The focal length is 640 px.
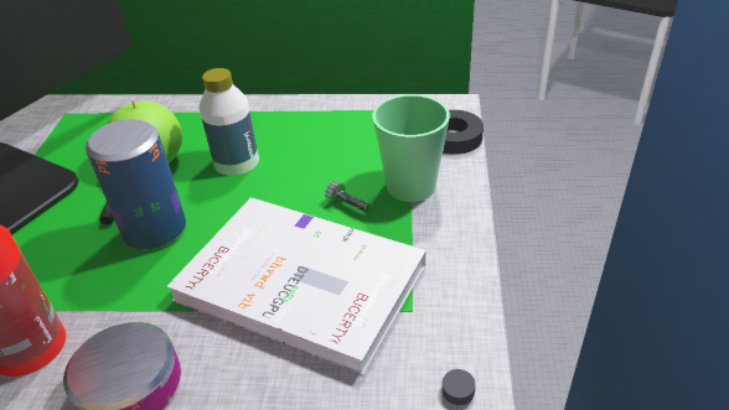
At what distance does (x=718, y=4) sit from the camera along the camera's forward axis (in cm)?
65.9

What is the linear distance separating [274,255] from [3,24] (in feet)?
1.292

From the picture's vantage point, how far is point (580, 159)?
2237 mm

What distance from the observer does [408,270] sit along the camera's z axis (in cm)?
59.3

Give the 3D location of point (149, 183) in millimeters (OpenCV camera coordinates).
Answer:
(-203, -20, 611)

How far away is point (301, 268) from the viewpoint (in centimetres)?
60.3

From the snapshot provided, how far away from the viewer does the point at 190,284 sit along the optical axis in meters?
0.595

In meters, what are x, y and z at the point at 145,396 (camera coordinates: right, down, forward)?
(-0.168, 0.148, 0.497)

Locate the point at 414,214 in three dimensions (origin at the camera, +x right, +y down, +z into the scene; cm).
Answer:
(5.4, 1.1, 68.3)

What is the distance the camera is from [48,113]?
875 millimetres

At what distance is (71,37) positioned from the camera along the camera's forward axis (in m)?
0.769

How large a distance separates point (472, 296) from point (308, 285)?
6.04 inches

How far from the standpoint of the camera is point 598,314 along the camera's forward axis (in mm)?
1108

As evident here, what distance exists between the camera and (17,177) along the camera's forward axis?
0.751 metres
